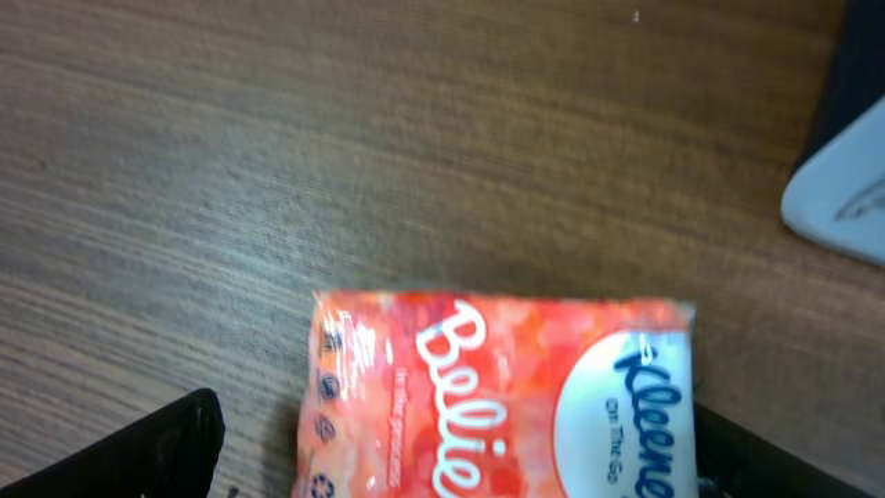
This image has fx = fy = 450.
Measured at the fingertips, my distance to the small crinkly packet is 0.8 inches.
